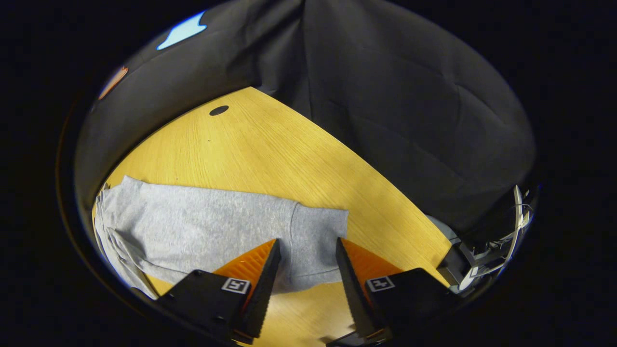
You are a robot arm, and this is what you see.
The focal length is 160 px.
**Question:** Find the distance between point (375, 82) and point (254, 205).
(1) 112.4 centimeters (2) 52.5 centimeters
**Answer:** 2

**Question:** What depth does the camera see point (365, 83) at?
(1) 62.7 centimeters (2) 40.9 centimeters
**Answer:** 2

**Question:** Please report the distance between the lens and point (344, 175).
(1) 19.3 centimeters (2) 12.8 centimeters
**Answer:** 1

